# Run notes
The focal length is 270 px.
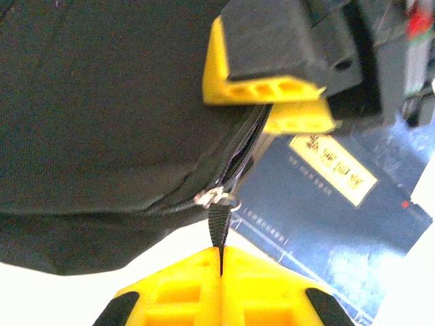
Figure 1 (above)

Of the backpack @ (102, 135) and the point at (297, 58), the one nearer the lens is the point at (297, 58).
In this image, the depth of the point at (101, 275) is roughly 7 inches.
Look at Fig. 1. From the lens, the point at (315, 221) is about 9 inches away.
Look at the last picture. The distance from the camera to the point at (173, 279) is 3 inches.
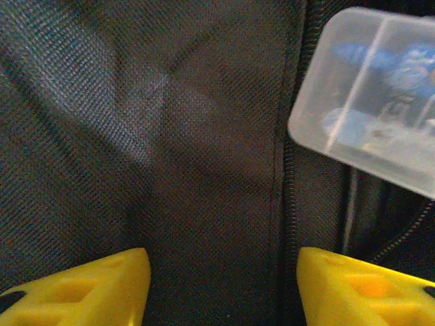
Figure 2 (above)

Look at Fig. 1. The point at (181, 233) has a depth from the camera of 8 inches.
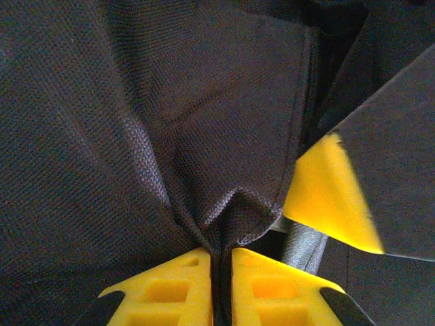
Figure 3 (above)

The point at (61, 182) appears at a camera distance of 3 inches.
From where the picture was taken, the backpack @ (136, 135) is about 3 inches away.
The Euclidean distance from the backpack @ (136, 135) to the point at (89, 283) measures 2 inches.
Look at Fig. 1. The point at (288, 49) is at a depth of 4 inches.
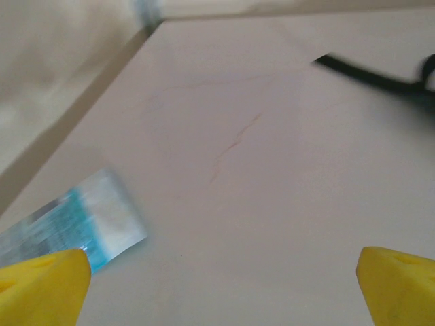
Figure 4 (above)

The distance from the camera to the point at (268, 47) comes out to 14 inches.
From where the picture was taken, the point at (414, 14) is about 13 inches away.
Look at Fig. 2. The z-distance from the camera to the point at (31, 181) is 3 inches.
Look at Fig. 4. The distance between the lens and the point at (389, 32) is 13 inches.
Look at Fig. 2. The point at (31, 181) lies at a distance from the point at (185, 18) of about 3 inches.
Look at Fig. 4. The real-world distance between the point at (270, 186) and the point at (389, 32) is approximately 11 inches.
